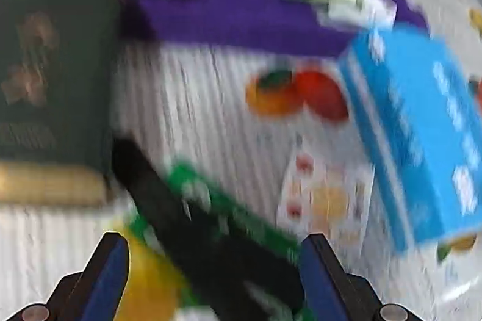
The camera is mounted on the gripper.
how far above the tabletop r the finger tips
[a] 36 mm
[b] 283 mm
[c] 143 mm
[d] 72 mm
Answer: d
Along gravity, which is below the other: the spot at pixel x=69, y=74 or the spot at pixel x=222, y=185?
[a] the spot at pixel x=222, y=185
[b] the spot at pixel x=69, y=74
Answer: a
